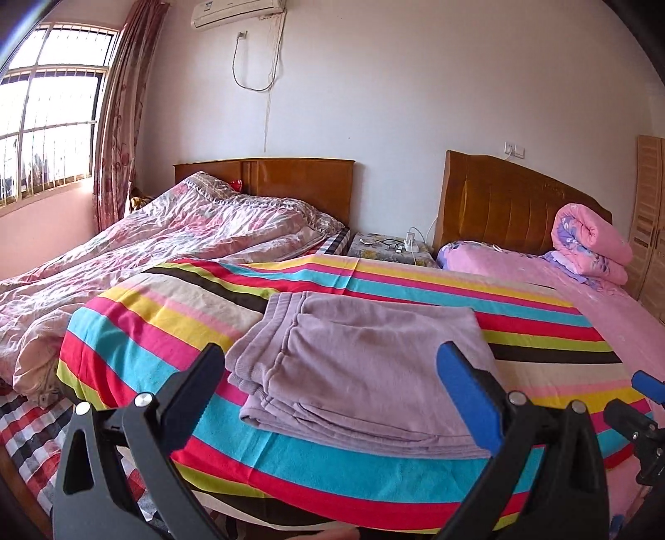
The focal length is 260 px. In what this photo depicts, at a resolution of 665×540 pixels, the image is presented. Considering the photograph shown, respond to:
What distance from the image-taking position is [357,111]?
146.4 cm

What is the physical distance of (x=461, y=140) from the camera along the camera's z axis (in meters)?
1.405

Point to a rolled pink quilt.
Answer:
(590, 245)

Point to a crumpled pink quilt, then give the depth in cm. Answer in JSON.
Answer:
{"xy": [146, 241], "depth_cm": 111.3}

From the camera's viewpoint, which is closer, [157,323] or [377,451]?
[377,451]

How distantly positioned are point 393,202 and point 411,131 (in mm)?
520

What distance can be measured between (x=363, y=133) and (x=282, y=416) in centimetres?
170.5

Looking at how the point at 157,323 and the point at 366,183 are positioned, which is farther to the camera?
the point at 366,183

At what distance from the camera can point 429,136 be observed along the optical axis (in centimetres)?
144.5

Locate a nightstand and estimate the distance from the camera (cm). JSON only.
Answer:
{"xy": [391, 249], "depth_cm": 146.4}

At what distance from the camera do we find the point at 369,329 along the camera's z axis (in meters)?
0.323

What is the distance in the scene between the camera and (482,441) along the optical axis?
6.1 centimetres

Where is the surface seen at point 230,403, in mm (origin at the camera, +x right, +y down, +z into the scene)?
(-117, 153, 256)

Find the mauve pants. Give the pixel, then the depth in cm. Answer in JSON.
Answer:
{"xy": [366, 366], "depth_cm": 26.9}

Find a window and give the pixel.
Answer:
(46, 129)

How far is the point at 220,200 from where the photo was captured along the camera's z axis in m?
1.562

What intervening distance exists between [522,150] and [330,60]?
1.519 meters

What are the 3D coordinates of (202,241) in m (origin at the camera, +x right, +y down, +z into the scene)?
(-0.657, -0.162, 1.185)

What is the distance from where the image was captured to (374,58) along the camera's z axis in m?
1.281

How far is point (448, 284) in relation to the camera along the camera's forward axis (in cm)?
58.5

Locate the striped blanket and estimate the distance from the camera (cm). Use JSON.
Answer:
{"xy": [166, 328], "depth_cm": 33.3}

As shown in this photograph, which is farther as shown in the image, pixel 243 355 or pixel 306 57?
pixel 306 57

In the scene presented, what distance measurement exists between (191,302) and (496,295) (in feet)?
2.207
